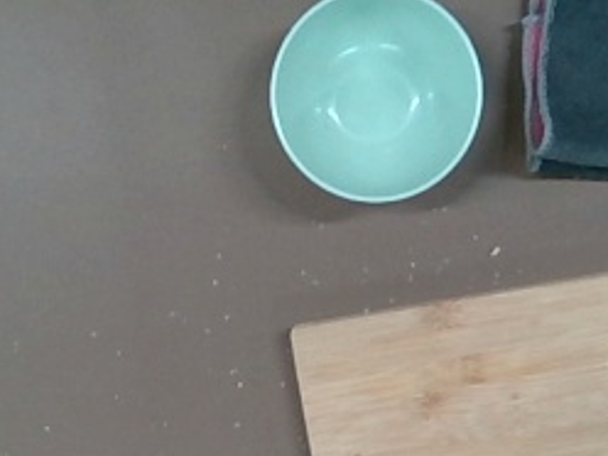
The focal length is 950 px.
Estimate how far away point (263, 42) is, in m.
0.584
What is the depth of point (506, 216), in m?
0.599
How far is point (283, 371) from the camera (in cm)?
61.8
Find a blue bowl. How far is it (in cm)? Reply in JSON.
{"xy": [373, 91], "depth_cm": 57.2}
